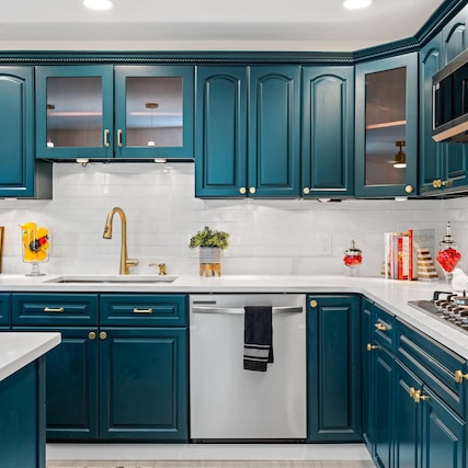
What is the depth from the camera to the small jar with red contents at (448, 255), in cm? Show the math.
Opposite edges: (448, 221), (449, 281)
True size parallel to the image plane ≈ 32.5 cm
Apparent size = √((449 − 448)² + (281 − 221)²) = 60 px
Focal length ≈ 540 px
Distance = focal length × true size / apparent size = 540 × 32.5 / 60 = 292.5 cm
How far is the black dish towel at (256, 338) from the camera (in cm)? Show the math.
Opposite edges: (258, 305), (258, 371)
True size parallel to the image plane ≈ 36.2 cm
Apparent size = 371 − 305 = 66 px
Distance = focal length × true size / apparent size = 540 × 36.2 / 66 = 296.2 cm
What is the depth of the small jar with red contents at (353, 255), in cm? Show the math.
Opposite edges: (355, 242), (348, 273)
True size parallel to the image plane ≈ 20.5 cm
Apparent size = √((355 − 348)² + (273 − 242)²) = 32 px
Distance = focal length × true size / apparent size = 540 × 20.5 / 32 = 345.9 cm
